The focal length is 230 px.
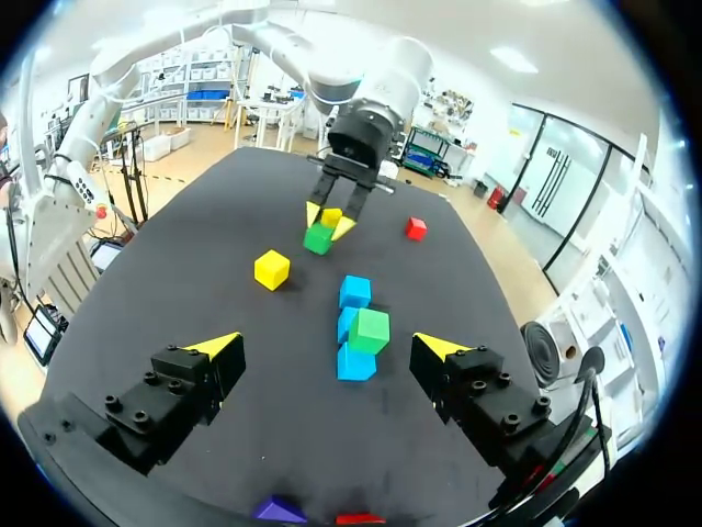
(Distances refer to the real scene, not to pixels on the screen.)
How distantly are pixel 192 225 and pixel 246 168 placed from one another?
24.7 cm

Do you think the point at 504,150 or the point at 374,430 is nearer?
the point at 374,430

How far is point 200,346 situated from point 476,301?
40.6 centimetres

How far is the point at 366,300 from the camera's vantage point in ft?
0.851

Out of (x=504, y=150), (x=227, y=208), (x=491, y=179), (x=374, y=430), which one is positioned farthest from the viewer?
(x=491, y=179)

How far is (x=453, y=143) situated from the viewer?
359.9 cm

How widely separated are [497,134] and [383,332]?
5342 mm

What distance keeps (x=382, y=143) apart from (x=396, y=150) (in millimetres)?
2724

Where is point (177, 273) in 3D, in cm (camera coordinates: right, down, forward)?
(-19.8, 2.4, 24.2)

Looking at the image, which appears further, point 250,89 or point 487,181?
point 487,181

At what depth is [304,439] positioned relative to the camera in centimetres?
15.2

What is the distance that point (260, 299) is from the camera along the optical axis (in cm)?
25.5

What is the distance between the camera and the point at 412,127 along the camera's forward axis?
343.9 centimetres

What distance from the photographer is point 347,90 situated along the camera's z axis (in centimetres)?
30.9

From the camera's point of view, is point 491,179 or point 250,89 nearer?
point 250,89

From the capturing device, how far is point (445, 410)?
0.062 m

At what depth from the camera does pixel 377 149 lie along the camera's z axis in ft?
0.828

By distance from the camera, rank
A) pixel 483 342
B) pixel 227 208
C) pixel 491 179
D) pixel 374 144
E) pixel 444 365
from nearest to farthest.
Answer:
pixel 444 365, pixel 374 144, pixel 483 342, pixel 227 208, pixel 491 179

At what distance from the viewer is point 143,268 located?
0.228 metres

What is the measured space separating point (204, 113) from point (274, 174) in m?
4.563

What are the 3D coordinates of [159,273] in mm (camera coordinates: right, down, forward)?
(-222, 24, 232)

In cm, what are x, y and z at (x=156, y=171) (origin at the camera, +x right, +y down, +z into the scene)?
(-195.4, -91.1, 185.6)

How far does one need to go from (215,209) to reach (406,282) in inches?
13.27
